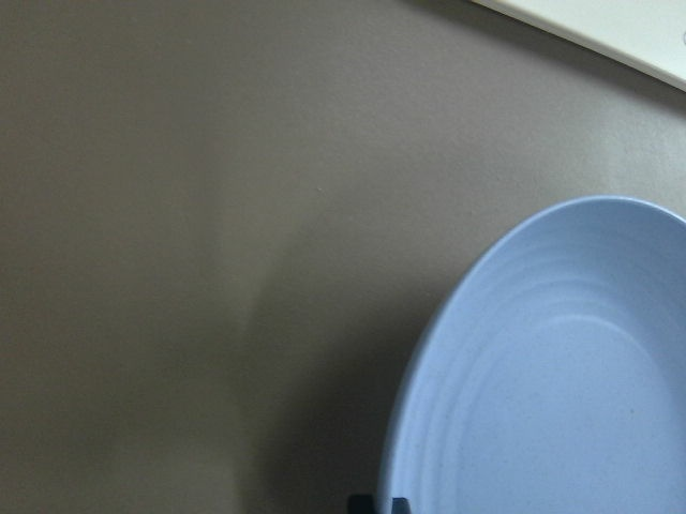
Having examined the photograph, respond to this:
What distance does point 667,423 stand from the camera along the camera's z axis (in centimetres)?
22.0

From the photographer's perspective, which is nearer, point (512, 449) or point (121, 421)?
point (121, 421)

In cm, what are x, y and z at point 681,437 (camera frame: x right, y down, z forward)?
(15.1, 8.0, 22.2)

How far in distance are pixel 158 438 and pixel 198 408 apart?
0.015m

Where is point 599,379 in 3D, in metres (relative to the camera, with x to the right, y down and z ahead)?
(0.107, 0.050, 0.208)

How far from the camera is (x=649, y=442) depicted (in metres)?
0.216

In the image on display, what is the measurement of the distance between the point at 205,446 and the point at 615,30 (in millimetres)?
290

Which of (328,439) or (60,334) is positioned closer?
(60,334)

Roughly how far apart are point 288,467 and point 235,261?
0.076m

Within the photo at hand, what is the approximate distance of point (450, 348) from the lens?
176mm

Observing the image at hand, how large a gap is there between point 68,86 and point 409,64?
0.133 m

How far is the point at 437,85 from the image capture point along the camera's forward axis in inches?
8.70

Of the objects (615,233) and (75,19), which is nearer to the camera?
(75,19)

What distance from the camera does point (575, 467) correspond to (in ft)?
0.655

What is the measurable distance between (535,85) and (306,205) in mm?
139

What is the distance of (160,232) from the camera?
0.167 m

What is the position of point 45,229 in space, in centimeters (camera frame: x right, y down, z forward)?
(-9.2, -0.9, 15.4)

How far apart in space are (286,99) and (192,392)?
0.368 ft

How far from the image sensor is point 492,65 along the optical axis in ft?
0.772

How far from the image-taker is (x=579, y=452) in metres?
0.201

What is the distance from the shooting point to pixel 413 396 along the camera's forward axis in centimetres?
16.7
